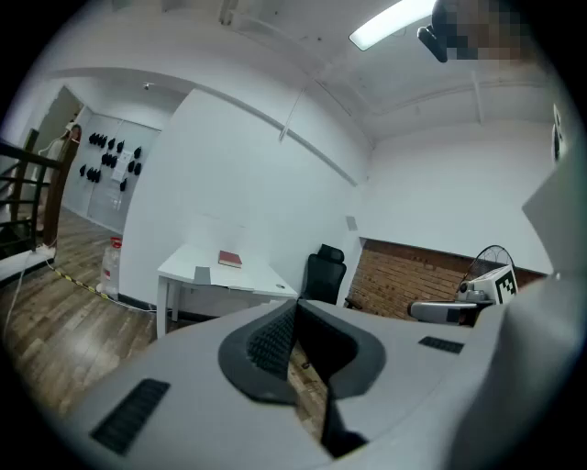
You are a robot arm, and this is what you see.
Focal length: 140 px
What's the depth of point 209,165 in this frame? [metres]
~0.971 metres.
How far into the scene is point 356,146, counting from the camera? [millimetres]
~1705 millimetres.
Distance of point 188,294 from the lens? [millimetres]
~989 millimetres.
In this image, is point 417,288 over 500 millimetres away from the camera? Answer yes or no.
Yes.
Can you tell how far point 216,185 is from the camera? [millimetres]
~1028 millimetres.
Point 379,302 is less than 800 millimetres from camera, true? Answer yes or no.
No.
